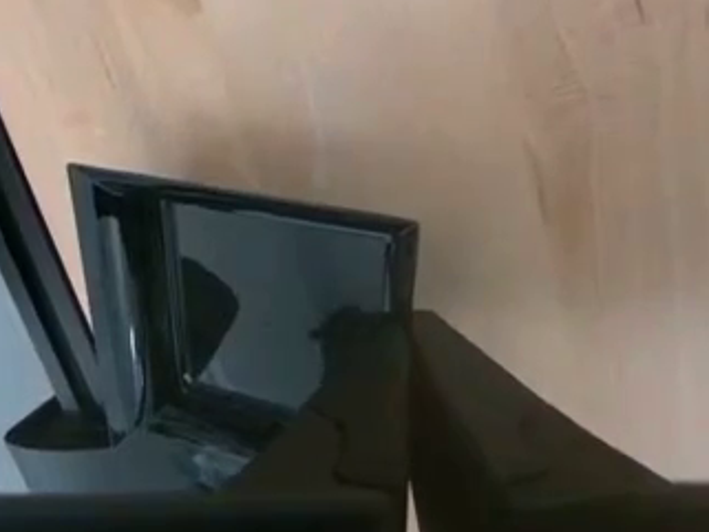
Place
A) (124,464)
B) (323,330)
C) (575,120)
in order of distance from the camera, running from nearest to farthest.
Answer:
(575,120)
(323,330)
(124,464)

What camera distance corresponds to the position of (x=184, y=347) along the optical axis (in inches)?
5.13

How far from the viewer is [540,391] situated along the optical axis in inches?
4.49

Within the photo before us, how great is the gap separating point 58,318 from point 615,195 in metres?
0.116

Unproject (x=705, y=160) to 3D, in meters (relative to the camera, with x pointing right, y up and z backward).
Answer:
(0.044, 0.014, -0.091)

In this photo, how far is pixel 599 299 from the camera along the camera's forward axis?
10.4cm

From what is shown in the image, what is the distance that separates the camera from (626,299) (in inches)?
4.04

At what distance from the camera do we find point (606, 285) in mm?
103

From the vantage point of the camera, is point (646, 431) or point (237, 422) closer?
point (646, 431)

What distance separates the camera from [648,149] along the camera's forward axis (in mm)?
93

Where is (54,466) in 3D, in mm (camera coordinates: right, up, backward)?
(-64, -43, -154)

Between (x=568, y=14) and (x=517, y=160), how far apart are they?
0.067 feet

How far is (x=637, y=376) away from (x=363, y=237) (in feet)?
0.147

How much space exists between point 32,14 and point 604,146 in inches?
3.91

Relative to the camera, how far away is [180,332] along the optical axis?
0.129m

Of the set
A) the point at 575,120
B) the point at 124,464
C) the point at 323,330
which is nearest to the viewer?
the point at 575,120

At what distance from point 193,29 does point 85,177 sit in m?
0.032

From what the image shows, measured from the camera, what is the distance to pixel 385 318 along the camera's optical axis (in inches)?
4.01

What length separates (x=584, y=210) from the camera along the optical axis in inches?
3.93

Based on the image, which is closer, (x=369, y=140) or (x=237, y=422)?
(x=369, y=140)

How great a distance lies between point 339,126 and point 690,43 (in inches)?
1.94

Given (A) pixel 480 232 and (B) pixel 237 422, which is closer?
(A) pixel 480 232

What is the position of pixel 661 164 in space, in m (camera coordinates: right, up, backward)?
(0.040, 0.013, -0.093)
